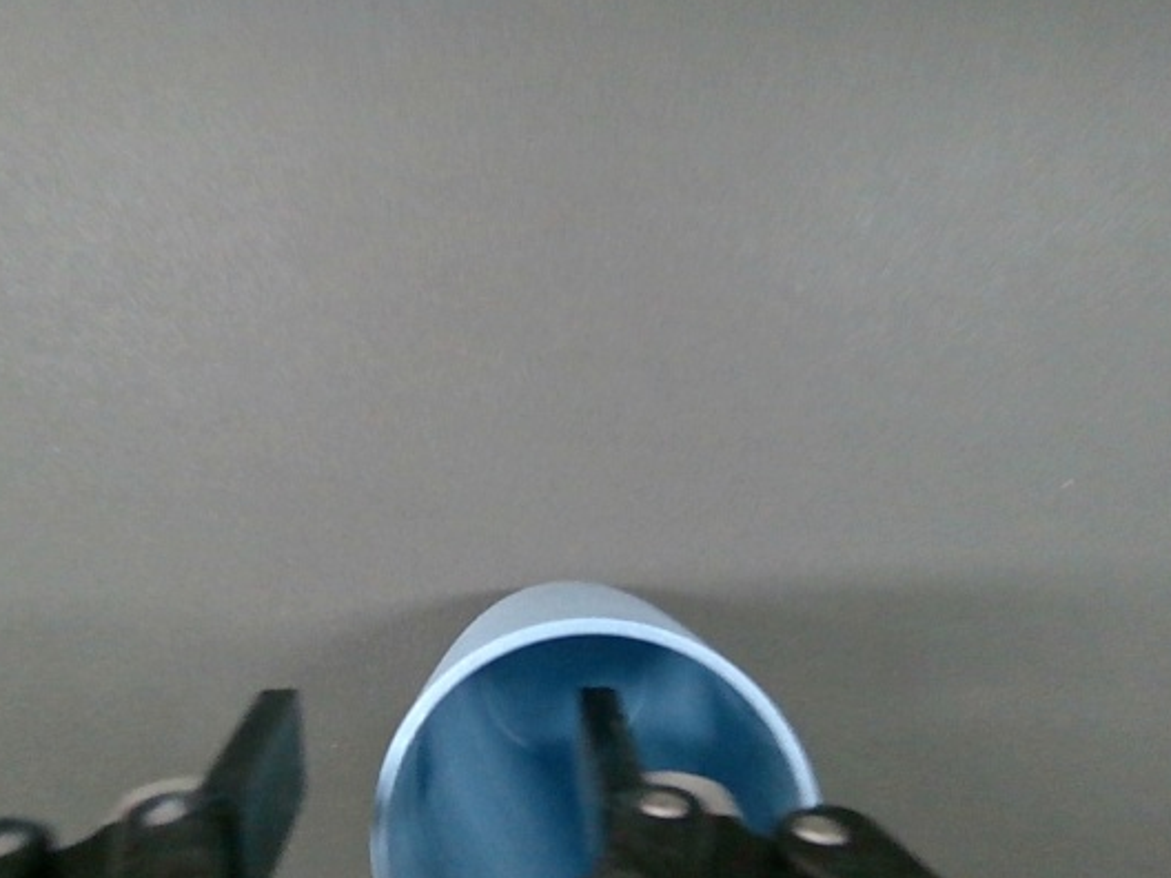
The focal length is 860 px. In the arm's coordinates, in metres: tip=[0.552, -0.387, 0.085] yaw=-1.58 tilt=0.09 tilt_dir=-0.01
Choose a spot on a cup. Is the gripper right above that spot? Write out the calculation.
Cup: pixel (486, 801)
Where the gripper would land: (451, 696)
Error right in the image ≈ 0.009 m
Error up in the image ≈ -0.021 m
Image right, in the arm's axes = (cos(yaw), sin(yaw)) = (cos(-1.58), sin(-1.58)) = (-0.009, -1.000)
Image up, in the arm's axes = (-sin(yaw), cos(yaw)) = (1.000, -0.009)
Move = error right × image right + error up × image up = 0.009 × (-0.009, -1.000) + (-0.021) × (1.000, -0.009) = (-0.021, -0.009) m
Target = tip + move = (0.552, -0.387) + (-0.021, -0.009) = (0.531, -0.396) m
Distance to move = √((-0.021)² + (-0.009)²) = 0.023 m
Lined up (within 0.02 m)? 0.023 ≥ 0.02, so no
